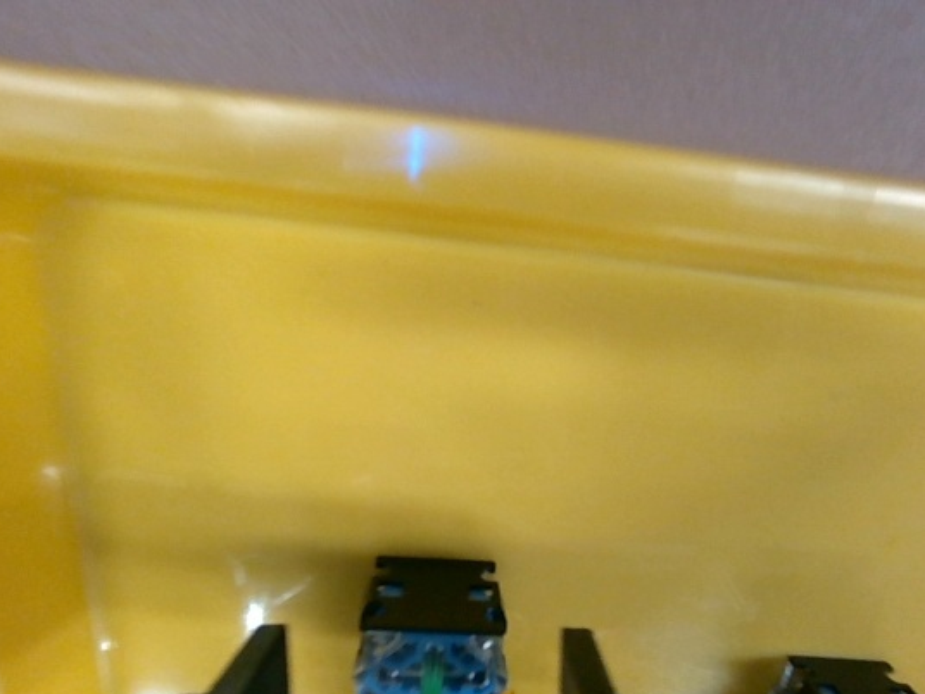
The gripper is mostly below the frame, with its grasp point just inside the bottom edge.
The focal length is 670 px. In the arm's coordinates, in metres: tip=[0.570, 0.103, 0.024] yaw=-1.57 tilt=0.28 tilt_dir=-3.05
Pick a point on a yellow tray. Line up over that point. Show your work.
Yellow tray: at (435, 346)
Spot straight below the gripper: (429, 660)
Offset right in the picture: about 0.004 m
Offset up in the picture: about 0.073 m
Picture right, in the arm's axes = (cos(yaw), sin(yaw)) = (cos(-1.57), sin(-1.57)) = (0.001, -1.000)
Picture up, in the arm's axes = (-sin(yaw), cos(yaw)) = (1.000, 0.001)
Move = offset right * picture right + offset up * picture up = 0.004 * (0.001, -1.000) + 0.073 * (1.000, 0.001) = (0.073, -0.004) m
Target = tip + move = (0.570, 0.103) + (0.073, -0.004) = (0.643, 0.099) m
Length of the move = sqrt(0.073^2 + (-0.004)^2) = 0.073 m
Lined up to begin with (within 0.02 m)? 0.073 >= 0.02, so no
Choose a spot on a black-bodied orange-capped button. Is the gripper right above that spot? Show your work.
Black-bodied orange-capped button: at (432, 665)
Spot straight below the gripper: (429, 660)
Offset right in the picture: about 0.001 m
Offset up in the picture: about 0.002 m
Picture right, in the arm's axes = (cos(yaw), sin(yaw)) = (cos(-1.57), sin(-1.57)) = (0.001, -1.000)
Picture up, in the arm's axes = (-sin(yaw), cos(yaw)) = (1.000, 0.001)
Move = offset right * picture right + offset up * picture up = 0.001 * (0.001, -1.000) + 0.002 * (1.000, 0.001) = (0.002, -0.001) m
Target = tip + move = (0.570, 0.103) + (0.002, -0.001) = (0.572, 0.102) m
Length of the move = sqrt(0.002^2 + (-0.001)^2) = 0.002 m
Lined up (within 0.02 m)? 0.002 < 0.02, so yes
